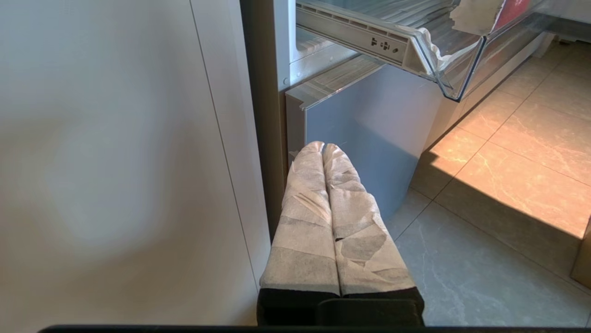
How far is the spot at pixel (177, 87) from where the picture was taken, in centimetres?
The depth is 36.7cm.
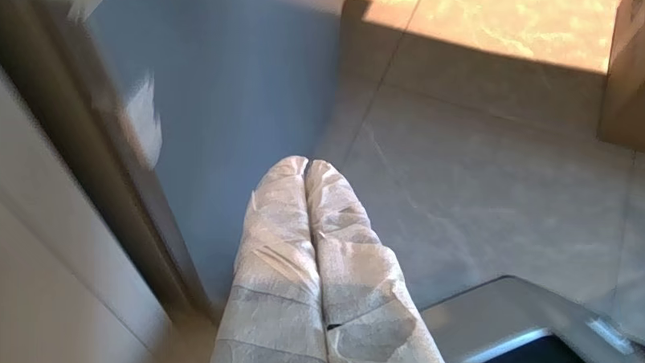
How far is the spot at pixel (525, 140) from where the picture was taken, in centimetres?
The depth is 127.9cm.
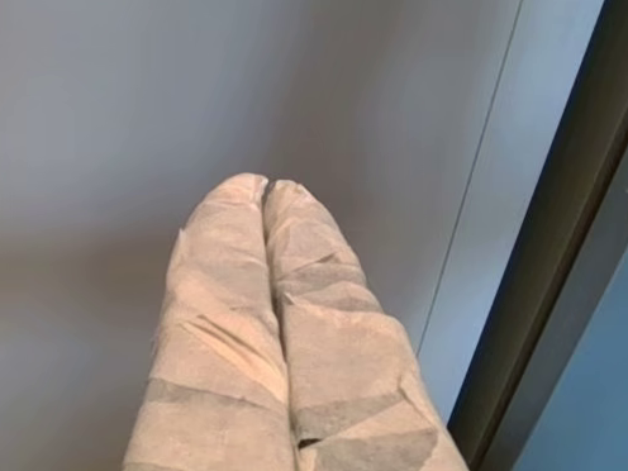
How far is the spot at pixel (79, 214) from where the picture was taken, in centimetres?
The depth is 60.8cm.
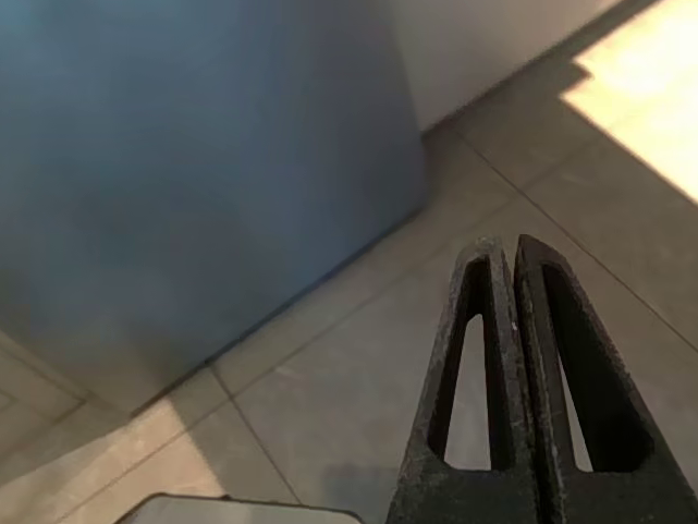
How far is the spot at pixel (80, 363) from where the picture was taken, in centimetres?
The depth is 101.8cm.
